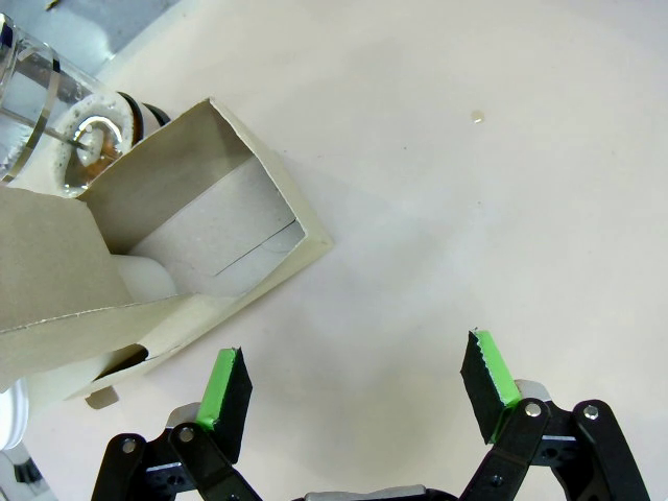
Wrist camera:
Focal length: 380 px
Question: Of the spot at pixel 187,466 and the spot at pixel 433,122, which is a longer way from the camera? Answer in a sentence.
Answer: The spot at pixel 433,122 is the farther one.

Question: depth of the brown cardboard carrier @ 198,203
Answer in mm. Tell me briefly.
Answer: 253 millimetres.

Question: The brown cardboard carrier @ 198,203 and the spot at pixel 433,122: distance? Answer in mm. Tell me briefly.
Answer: Roughly 169 millimetres in a straight line.

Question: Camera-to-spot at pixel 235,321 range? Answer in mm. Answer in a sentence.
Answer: That's 244 millimetres.

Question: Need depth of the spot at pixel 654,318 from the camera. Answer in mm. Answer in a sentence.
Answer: The depth is 204 millimetres.

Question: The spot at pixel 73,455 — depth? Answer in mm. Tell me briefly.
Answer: Approximately 260 millimetres.

